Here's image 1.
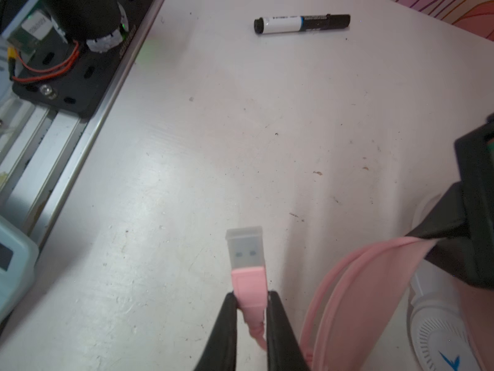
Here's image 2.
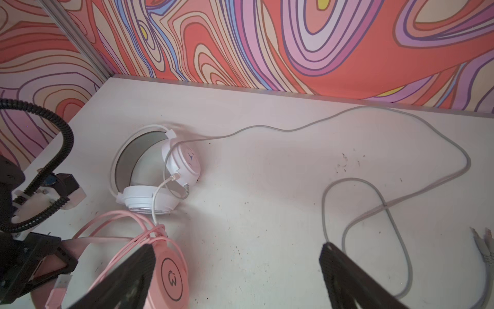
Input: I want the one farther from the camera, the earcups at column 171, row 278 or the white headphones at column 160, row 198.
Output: the white headphones
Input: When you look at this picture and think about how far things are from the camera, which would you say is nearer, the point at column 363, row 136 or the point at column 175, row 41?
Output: the point at column 363, row 136
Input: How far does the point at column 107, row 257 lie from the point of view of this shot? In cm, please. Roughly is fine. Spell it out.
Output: thirty-four centimetres
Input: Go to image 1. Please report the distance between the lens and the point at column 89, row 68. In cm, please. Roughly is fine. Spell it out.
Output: twenty-two centimetres
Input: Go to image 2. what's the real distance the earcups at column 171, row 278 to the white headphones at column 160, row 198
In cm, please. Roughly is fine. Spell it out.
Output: thirteen centimetres
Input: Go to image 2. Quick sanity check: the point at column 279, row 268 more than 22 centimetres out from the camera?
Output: yes
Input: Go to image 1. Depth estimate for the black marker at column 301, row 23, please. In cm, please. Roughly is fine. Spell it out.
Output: twenty-eight centimetres
